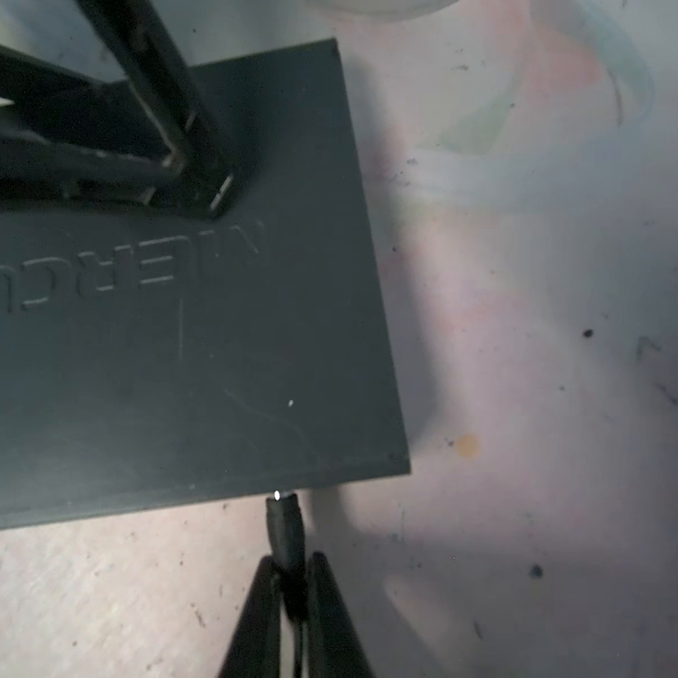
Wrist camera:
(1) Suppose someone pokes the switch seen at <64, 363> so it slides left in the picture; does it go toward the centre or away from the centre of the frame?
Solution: away from the centre
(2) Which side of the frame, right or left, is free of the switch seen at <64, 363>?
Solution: right
